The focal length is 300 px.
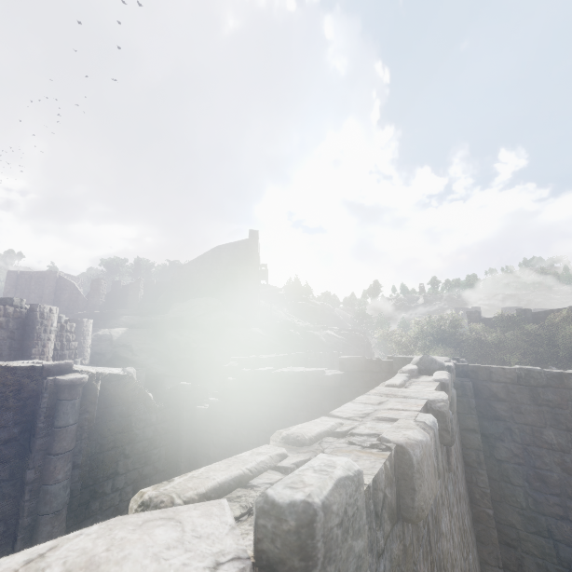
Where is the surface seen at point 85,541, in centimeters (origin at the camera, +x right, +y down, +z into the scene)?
(-43, 55, 63)

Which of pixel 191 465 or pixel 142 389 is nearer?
pixel 142 389

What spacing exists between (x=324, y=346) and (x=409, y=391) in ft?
106

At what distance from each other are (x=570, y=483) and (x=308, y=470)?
26.8ft

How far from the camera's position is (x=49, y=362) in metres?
8.18

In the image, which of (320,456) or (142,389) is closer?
(320,456)

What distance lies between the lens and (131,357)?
26.3 metres

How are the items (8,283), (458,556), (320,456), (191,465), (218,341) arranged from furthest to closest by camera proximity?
1. (8,283)
2. (218,341)
3. (191,465)
4. (458,556)
5. (320,456)

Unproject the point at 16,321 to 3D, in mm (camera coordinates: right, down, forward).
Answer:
(-11950, 1622, 12994)

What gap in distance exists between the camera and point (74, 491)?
8.05 metres

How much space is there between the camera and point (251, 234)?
39604 millimetres

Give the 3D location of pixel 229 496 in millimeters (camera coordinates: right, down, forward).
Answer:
(-210, 781, 1098)

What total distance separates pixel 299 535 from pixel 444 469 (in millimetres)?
3766

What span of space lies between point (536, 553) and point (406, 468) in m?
7.69

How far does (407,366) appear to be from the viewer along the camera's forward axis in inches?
193

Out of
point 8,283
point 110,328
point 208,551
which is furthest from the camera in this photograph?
point 8,283

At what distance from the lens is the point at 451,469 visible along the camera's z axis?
3.90m

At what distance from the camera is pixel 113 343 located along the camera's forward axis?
2716cm

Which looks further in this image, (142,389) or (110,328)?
(110,328)

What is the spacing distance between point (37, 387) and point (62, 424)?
1.19 metres

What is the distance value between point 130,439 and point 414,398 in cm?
1033

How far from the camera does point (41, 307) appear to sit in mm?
13861

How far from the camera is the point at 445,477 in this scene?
3573 mm
